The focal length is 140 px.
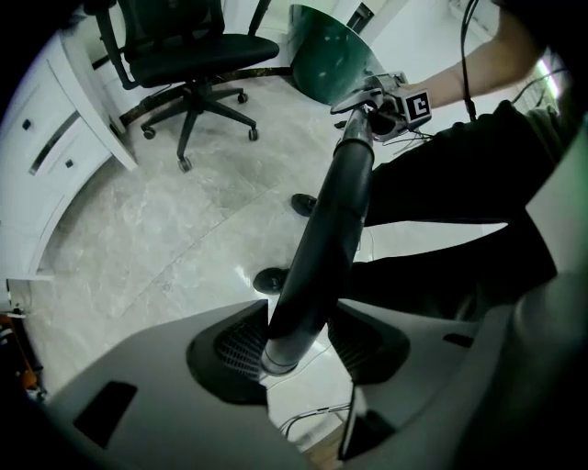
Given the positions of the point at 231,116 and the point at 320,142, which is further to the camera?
the point at 320,142

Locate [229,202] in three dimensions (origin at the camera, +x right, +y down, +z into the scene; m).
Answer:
(-0.290, -0.138, 0.553)

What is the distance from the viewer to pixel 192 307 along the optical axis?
0.43 meters

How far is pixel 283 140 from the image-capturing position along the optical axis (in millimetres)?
703

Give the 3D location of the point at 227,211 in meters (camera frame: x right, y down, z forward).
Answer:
(-0.292, -0.097, 0.545)

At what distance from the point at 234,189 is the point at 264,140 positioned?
33.7 centimetres

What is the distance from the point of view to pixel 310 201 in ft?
2.07

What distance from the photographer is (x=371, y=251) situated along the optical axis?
0.78 m

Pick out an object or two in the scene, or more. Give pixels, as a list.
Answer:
- black office chair (189, 55)

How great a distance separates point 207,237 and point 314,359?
2.428 feet

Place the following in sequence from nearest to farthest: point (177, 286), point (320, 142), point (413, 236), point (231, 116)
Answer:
point (177, 286)
point (231, 116)
point (320, 142)
point (413, 236)

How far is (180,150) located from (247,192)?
35.5 centimetres

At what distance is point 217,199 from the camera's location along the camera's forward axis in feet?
1.76

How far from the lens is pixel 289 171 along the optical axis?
2.240ft

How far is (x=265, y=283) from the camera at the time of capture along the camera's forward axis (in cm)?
49.6

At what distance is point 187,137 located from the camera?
43.8 centimetres

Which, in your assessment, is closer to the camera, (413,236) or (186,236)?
(186,236)

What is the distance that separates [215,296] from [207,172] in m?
0.54
